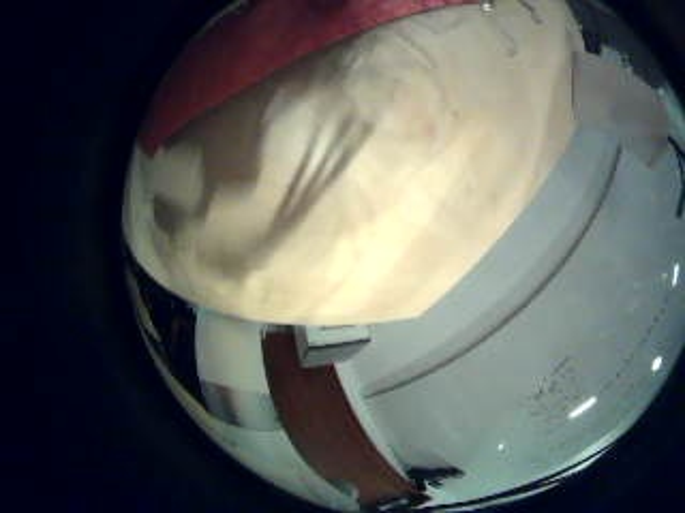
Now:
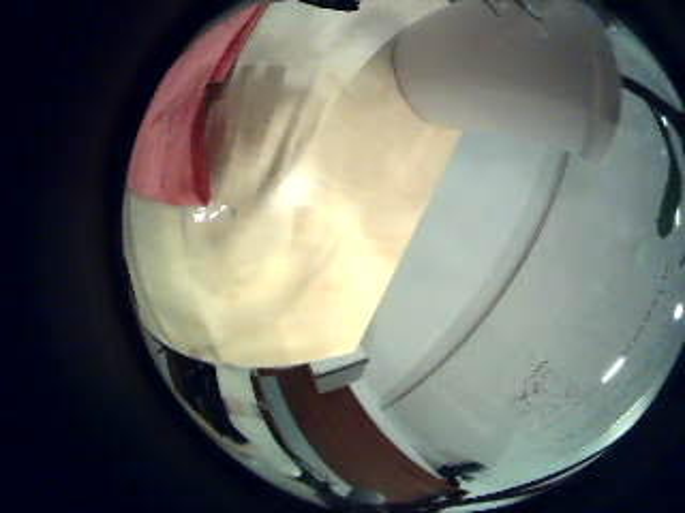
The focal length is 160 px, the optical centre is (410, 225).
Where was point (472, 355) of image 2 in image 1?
[496, 349]
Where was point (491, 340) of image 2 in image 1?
[520, 335]
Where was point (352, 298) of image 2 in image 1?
[488, 230]
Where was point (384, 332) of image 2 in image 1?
hidden
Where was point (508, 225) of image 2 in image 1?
[557, 227]
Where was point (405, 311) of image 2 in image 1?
hidden
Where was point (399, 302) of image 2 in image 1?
hidden
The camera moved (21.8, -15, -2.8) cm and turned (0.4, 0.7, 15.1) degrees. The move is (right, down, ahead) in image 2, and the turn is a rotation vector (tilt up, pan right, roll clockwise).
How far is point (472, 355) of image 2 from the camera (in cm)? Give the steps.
Same point in image 1: (496, 349)
Lens distortion: too large to triangulate
Depth by eye: about 55.7 cm
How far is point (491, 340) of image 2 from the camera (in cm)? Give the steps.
Same point in image 1: (520, 335)
Lens distortion: too large to triangulate
Depth by eye: about 52.6 cm
